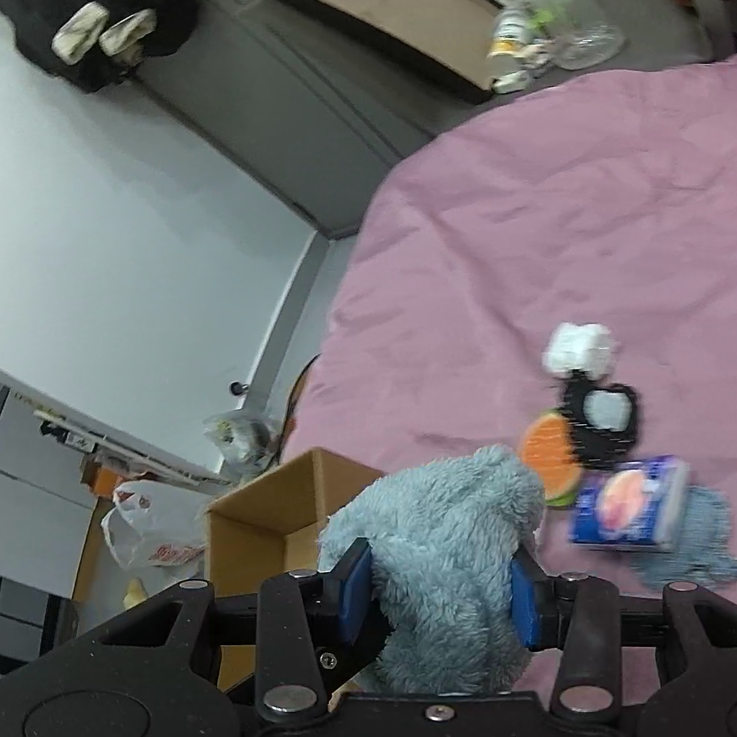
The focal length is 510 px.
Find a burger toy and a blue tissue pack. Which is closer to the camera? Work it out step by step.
Burger toy: pixel (550, 460), depth: about 31.2 cm
Blue tissue pack: pixel (628, 507), depth: about 26.2 cm
Depths: 26.2 < 31.2
Closer: blue tissue pack
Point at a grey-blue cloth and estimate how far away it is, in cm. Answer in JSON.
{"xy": [696, 541], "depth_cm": 24.4}
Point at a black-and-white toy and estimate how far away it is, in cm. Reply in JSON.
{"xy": [604, 419], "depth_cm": 29.8}
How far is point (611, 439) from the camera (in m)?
0.297
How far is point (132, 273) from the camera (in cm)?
115.0
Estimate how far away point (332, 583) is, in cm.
10.6
